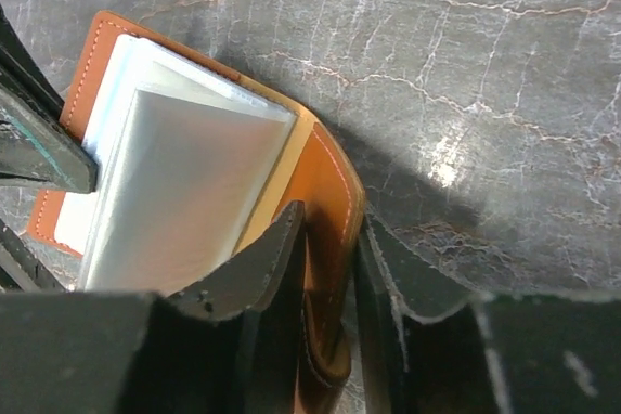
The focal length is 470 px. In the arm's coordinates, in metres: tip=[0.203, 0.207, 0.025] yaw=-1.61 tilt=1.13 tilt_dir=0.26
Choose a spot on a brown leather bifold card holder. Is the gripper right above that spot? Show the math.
Brown leather bifold card holder: at (313, 176)
Spot straight below the gripper: (354, 211)
Gap right in the image ~ -0.003 m
Gap up in the image ~ 0.010 m
Image right, in the arm's axes = (cos(yaw), sin(yaw)) = (cos(-1.61), sin(-1.61)) = (-0.039, -0.999)
Image up, in the arm's axes = (-sin(yaw), cos(yaw)) = (0.999, -0.039)
Move = gap right * image right + gap up * image up = -0.003 * (-0.039, -0.999) + 0.010 * (0.999, -0.039) = (0.010, 0.003) m
Target = tip + move = (0.203, 0.207) + (0.010, 0.003) = (0.213, 0.210) m
Length of the move = sqrt(0.010**2 + 0.003**2) = 0.010 m
Lined up (within 0.02 m)? 0.010 < 0.02, so yes
